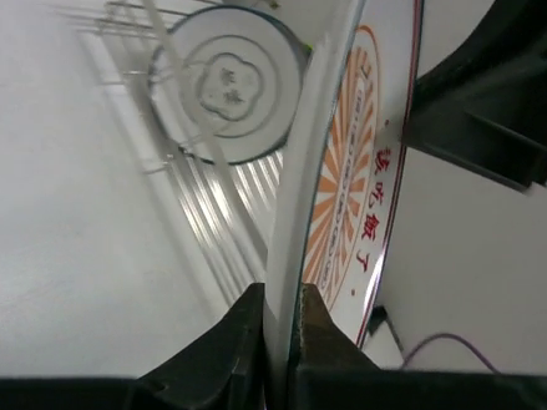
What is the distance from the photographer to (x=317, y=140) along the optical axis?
0.307 ft

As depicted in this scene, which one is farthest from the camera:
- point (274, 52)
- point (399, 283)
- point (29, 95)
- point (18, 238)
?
point (399, 283)

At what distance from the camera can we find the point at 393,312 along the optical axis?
2.923 ft

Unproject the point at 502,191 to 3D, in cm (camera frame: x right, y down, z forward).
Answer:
(36.3, -2.2, 75.6)

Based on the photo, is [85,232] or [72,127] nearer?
[85,232]

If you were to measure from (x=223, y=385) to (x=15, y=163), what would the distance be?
1.351ft

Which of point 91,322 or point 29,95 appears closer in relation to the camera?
point 91,322

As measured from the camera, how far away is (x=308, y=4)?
854 millimetres

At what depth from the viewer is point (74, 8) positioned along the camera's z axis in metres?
0.55

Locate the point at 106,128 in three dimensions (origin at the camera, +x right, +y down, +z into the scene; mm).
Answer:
(-173, -78, 519)

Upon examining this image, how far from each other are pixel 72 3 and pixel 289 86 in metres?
0.25

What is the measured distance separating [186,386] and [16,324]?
13.96 inches

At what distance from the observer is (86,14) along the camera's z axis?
561mm

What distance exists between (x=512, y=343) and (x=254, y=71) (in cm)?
61.9

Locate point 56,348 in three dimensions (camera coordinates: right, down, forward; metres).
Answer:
(-0.172, 0.114, 0.386)

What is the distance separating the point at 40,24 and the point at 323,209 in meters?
0.44

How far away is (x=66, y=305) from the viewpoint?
0.41m

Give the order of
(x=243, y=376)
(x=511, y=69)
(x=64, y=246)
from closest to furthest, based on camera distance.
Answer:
1. (x=243, y=376)
2. (x=511, y=69)
3. (x=64, y=246)

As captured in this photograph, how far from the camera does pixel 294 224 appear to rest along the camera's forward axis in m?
0.10

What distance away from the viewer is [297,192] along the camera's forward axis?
9.5 cm

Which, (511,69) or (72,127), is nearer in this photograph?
(511,69)

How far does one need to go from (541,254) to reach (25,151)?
723 mm

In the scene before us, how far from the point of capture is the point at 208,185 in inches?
24.43
